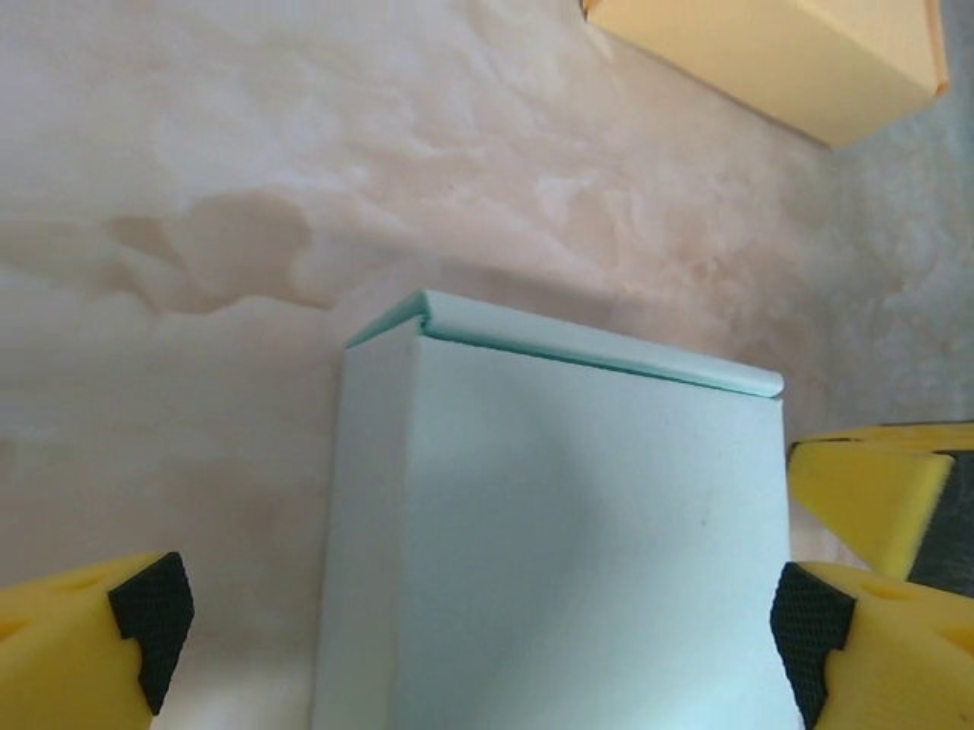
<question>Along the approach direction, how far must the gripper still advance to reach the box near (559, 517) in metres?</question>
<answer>0.016</answer>
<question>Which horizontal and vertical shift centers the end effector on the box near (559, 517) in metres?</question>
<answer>right: 0.014 / up: 0.000</answer>
